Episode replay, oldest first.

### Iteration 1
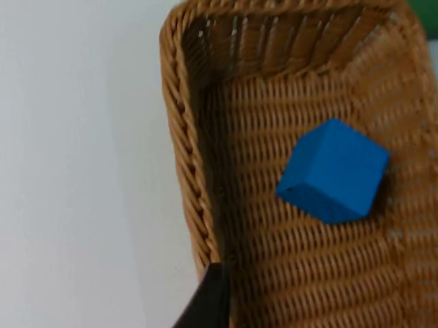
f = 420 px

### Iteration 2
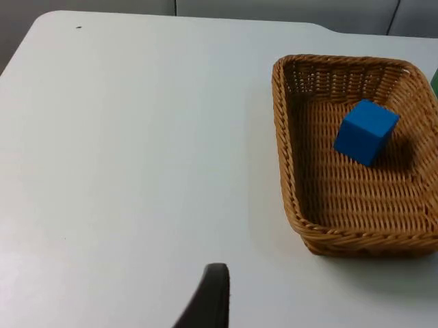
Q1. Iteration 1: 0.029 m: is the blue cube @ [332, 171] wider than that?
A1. Yes

